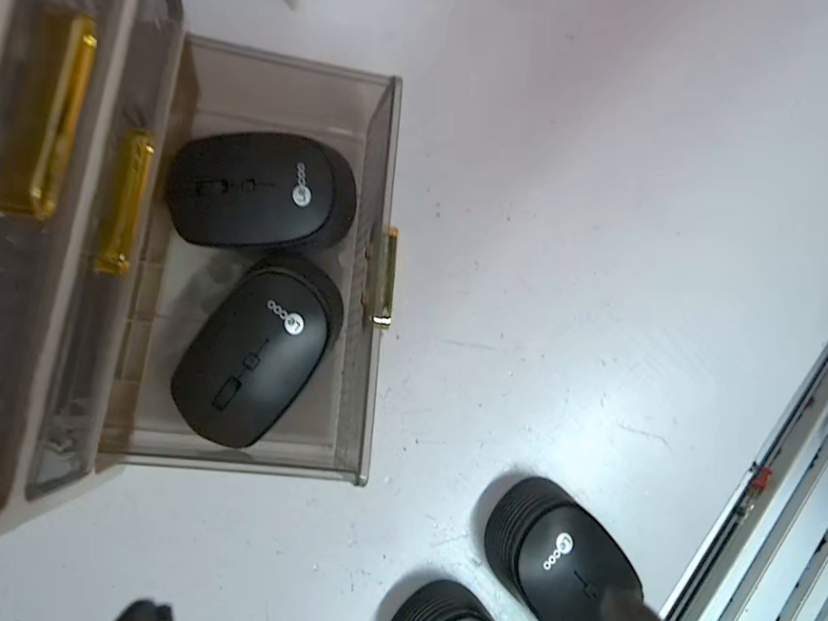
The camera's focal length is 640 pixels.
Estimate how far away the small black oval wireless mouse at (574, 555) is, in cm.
34.1
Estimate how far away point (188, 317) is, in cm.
34.9
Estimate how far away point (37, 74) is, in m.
0.15
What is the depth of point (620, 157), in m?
0.42
